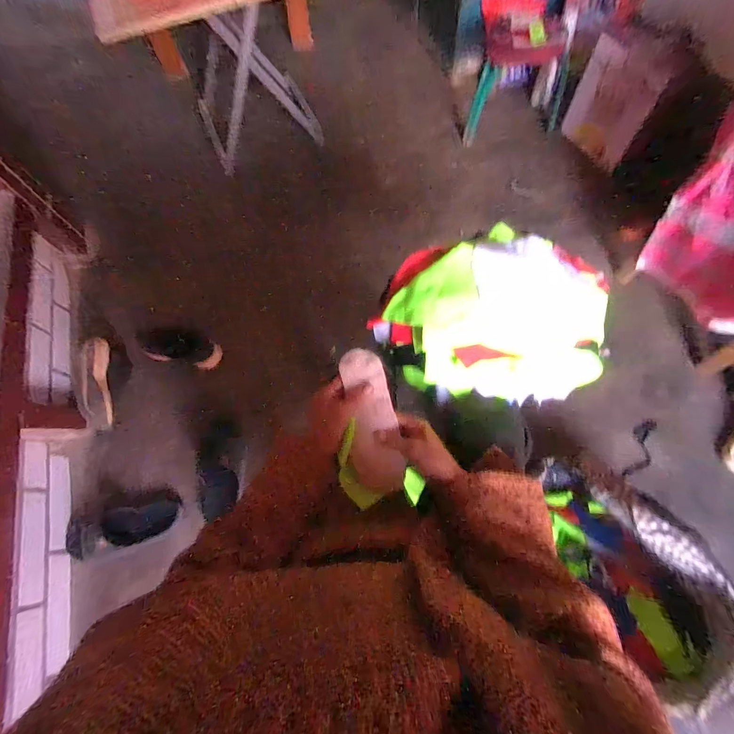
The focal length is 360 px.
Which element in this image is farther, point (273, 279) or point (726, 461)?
point (273, 279)

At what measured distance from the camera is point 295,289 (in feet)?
4.71

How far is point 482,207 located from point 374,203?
1.410ft

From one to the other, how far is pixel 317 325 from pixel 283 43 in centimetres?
127.5

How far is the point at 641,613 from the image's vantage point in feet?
2.23

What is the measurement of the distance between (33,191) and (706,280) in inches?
70.06

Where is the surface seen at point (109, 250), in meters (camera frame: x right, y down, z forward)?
(-0.826, -0.376, 1.155)

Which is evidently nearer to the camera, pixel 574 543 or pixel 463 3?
pixel 574 543

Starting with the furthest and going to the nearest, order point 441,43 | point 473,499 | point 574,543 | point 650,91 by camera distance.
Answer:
point 441,43
point 650,91
point 574,543
point 473,499

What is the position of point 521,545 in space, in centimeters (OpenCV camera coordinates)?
(17.8, 20.5, 41.3)

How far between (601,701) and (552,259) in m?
0.52

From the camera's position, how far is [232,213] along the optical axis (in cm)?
138.4

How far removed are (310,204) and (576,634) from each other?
1.57 m

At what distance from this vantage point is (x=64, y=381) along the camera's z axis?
3.390 feet

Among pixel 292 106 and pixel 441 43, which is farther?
pixel 441 43

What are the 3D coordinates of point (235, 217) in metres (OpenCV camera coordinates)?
(-0.510, -0.577, 1.388)

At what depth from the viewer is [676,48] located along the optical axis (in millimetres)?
1045

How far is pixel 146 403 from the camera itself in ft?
3.30

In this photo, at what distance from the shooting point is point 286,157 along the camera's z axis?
137.8 centimetres

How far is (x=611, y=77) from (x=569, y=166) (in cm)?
26.5

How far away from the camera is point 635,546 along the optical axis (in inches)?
28.00

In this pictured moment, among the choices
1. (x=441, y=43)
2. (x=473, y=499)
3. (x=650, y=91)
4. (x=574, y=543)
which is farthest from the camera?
(x=441, y=43)

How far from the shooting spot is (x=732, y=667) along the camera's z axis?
0.58 metres
